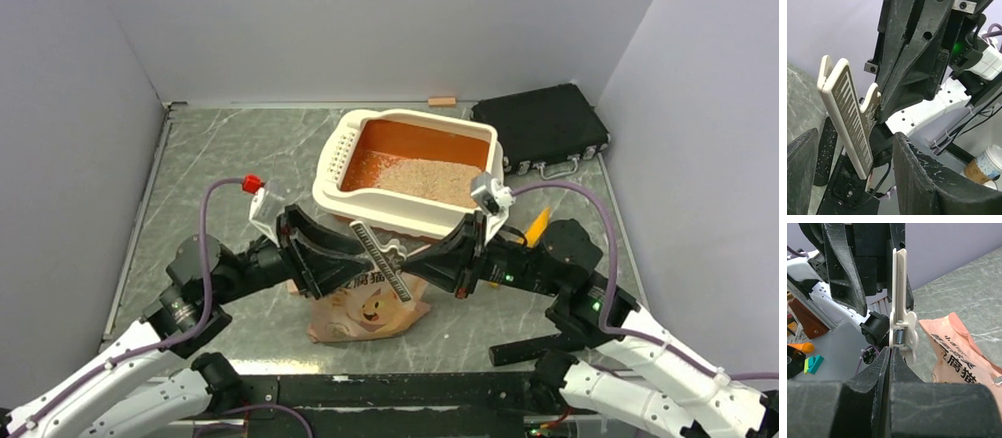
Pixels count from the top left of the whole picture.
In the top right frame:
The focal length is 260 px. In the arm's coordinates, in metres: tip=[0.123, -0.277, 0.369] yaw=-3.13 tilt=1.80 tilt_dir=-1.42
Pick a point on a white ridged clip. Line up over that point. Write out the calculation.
White ridged clip: pixel (849, 118)
Spot straight below the gripper: (854, 137)
Offset right in the image ≈ -0.010 m
Offset up in the image ≈ 0.000 m
Image right, in the arm's axes = (cos(yaw), sin(yaw)) = (cos(-3.13), sin(-3.13)) = (-1.000, -0.012)
Image up, in the arm's axes = (-sin(yaw), cos(yaw)) = (0.012, -1.000)
Move = offset right × image right + offset up × image up = -0.010 × (-1.000, -0.012) + 0.000 × (0.012, -1.000) = (0.010, 0.000) m
Target = tip + move = (0.123, -0.277) + (0.010, 0.000) = (0.133, -0.277) m
Length of the move = √(0.010² + 0.000²) = 0.010 m
Already lined up (within 0.02 m)? 0.010 < 0.02, so yes
